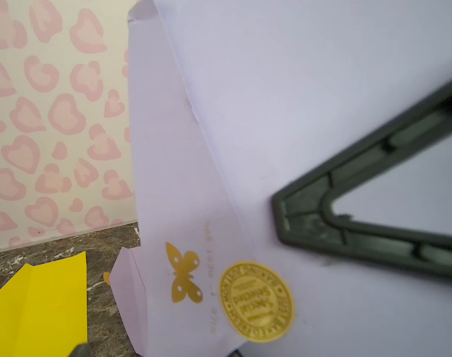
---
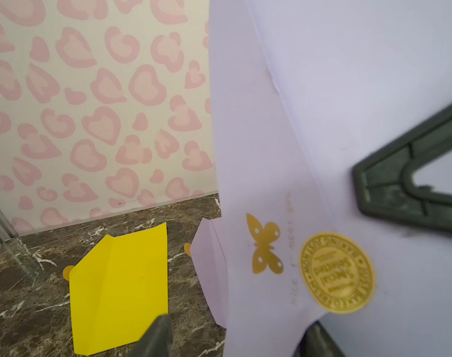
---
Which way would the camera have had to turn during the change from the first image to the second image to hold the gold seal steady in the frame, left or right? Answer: right
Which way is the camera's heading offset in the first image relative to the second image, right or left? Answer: right
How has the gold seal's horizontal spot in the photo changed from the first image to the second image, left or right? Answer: right
